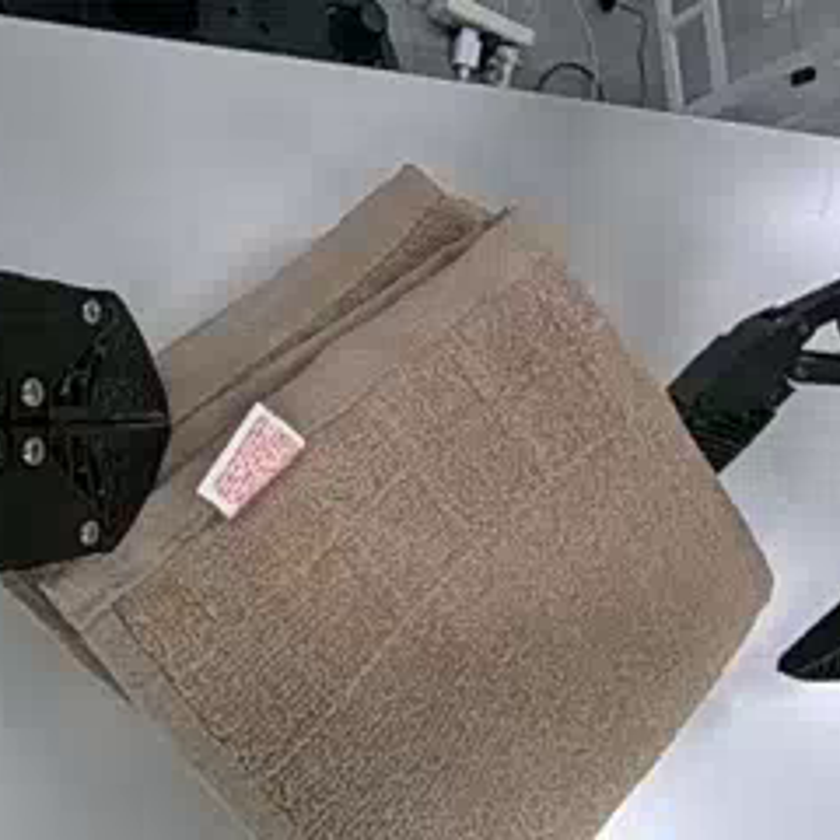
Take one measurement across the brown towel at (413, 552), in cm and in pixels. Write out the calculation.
Real size ≈ 19.3 cm
Opposite edges: (194, 333), (640, 778)
Apparent size = √((640 − 194)² + (778 − 333)²) = 630 px
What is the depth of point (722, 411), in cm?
26.3
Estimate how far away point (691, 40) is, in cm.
153.6
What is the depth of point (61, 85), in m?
0.208
